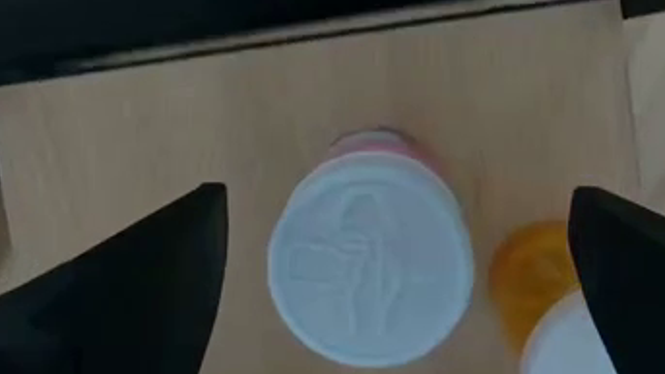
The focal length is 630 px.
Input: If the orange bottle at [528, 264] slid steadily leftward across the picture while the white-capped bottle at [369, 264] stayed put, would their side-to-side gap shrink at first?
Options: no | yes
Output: yes
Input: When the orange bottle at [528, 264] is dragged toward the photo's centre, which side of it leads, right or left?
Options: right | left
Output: left
